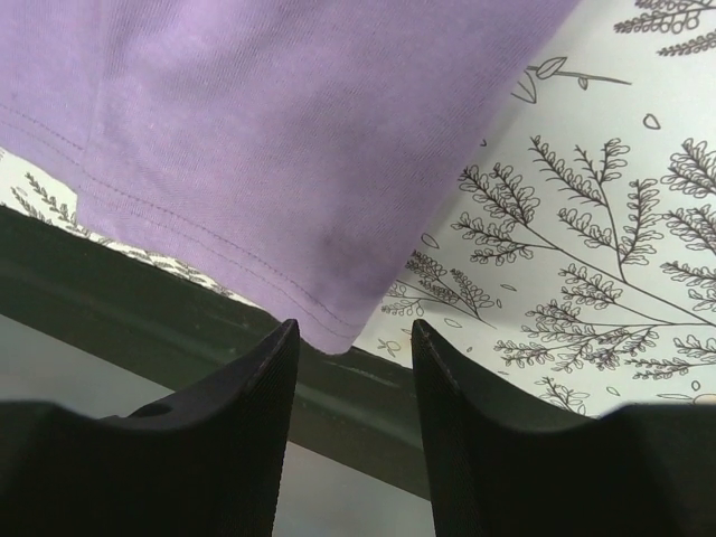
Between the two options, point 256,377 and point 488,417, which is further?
point 256,377

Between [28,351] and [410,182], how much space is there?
1.197ft

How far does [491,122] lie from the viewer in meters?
0.104

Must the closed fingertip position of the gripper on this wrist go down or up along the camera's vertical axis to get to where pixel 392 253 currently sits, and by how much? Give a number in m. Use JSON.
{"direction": "up", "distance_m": 0.025}

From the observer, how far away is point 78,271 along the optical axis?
22.9 cm

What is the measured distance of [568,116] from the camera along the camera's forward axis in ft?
0.331

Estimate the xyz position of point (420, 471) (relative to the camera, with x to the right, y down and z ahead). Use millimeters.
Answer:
(35, 111, 245)

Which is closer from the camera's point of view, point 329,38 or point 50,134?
point 329,38

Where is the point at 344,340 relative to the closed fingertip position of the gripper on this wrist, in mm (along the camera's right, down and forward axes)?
(-4, 7, 20)

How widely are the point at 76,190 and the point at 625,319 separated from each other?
0.683 ft

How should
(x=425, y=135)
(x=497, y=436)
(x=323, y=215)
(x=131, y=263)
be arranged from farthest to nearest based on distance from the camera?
1. (x=131, y=263)
2. (x=323, y=215)
3. (x=425, y=135)
4. (x=497, y=436)

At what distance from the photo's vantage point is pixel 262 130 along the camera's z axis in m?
0.126

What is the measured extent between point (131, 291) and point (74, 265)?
0.034 metres

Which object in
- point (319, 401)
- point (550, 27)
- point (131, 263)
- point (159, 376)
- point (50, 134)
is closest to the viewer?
point (550, 27)

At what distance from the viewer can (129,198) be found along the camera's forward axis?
0.520ft

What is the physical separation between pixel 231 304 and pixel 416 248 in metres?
0.099

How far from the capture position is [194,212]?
155 mm

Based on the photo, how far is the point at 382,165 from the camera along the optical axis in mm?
120

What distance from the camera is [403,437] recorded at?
0.227 m

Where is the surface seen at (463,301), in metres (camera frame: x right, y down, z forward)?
(0.036, 0.010, 0.150)

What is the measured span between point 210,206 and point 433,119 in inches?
3.30

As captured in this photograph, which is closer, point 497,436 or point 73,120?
point 497,436

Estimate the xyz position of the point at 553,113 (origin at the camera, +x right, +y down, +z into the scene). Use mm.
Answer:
(45, -37, 102)

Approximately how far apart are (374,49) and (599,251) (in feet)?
0.263

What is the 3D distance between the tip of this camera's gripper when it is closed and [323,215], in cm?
4.0

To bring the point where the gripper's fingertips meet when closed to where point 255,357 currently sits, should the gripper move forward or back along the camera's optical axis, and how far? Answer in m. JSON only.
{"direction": "back", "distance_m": 0.041}

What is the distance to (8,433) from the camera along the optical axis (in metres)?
0.033
